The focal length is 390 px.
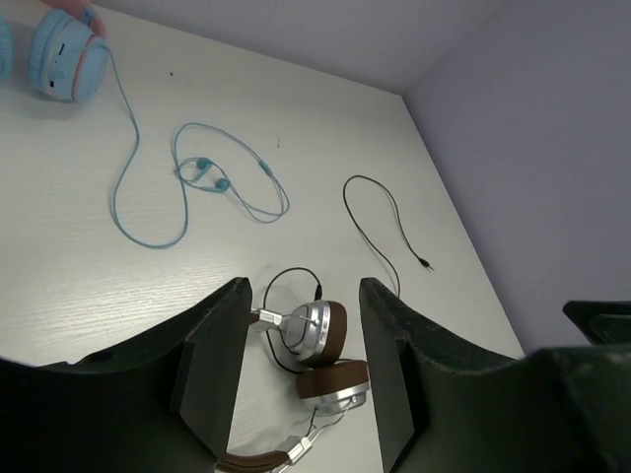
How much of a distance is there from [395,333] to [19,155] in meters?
0.416

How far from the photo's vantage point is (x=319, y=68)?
0.759 metres

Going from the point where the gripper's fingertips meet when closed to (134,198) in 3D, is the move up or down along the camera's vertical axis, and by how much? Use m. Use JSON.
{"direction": "up", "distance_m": 0.063}

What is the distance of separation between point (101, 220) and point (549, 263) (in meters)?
0.770

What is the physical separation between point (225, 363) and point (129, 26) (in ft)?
1.827

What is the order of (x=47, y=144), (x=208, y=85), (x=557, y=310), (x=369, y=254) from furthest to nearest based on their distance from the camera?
(x=557, y=310) > (x=369, y=254) > (x=208, y=85) > (x=47, y=144)

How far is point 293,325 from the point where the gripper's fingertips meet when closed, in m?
0.281

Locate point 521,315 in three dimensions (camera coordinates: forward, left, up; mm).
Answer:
(801, -424, -155)

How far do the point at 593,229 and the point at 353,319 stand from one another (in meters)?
0.500

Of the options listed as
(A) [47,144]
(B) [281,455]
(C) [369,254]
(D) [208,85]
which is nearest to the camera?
(B) [281,455]

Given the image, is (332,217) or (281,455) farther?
(332,217)

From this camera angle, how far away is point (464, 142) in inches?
33.53

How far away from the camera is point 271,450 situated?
38.7 cm

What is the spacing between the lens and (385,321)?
97mm

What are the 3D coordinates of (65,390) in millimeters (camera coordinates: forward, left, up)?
(46, 30, -18)

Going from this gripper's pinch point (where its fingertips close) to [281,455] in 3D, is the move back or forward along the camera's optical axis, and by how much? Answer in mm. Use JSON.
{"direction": "forward", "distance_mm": 204}

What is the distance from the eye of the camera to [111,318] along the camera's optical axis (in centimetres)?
34.9

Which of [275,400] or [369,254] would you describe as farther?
[369,254]

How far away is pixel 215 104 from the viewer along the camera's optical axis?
54.1 centimetres

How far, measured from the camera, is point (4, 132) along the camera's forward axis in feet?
1.177

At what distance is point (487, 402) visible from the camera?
44 millimetres

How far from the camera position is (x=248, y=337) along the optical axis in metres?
0.425

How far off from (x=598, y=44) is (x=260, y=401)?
2.608 feet

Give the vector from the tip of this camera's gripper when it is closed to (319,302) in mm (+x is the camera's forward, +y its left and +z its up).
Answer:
(280, -8, -50)

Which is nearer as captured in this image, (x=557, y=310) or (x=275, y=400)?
(x=275, y=400)

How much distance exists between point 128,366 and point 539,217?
842mm

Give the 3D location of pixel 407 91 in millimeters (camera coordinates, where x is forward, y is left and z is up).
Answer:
(941, -219, 369)
